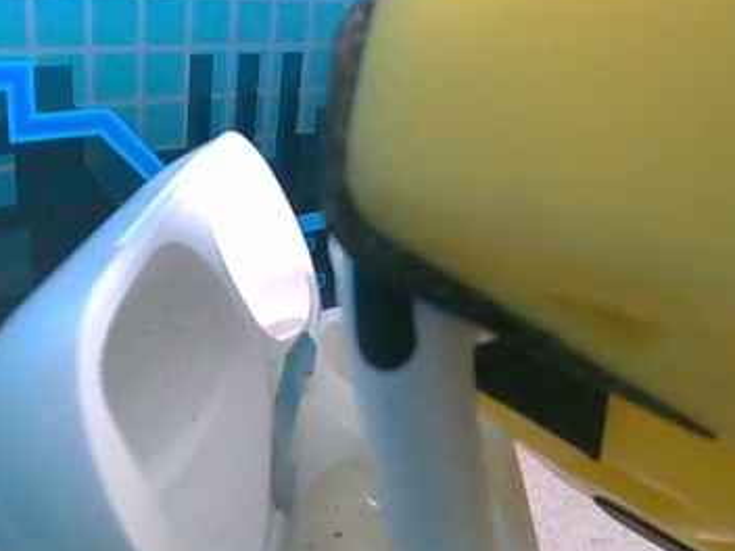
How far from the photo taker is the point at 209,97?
0.597 m

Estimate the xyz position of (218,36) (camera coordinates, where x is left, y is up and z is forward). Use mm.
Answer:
(106, 170, 584)

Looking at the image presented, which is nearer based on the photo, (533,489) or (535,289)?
(535,289)

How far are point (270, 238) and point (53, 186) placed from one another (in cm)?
49.3

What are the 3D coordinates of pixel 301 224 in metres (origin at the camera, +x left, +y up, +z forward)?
(0.058, 0.044, 0.714)

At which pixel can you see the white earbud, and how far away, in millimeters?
[433, 495], 48 millimeters

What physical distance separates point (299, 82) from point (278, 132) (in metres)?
0.043

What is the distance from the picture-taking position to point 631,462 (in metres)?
0.057

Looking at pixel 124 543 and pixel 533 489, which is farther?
pixel 533 489

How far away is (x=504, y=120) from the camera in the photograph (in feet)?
0.109

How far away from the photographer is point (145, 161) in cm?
57.6

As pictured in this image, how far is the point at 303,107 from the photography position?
0.668 m

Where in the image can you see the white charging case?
(140, 433)

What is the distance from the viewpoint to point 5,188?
1.666 feet

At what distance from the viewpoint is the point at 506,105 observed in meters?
0.033

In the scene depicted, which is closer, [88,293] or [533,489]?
[88,293]

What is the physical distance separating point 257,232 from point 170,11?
51.5cm

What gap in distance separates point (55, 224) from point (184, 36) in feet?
0.511

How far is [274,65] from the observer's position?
0.629 meters
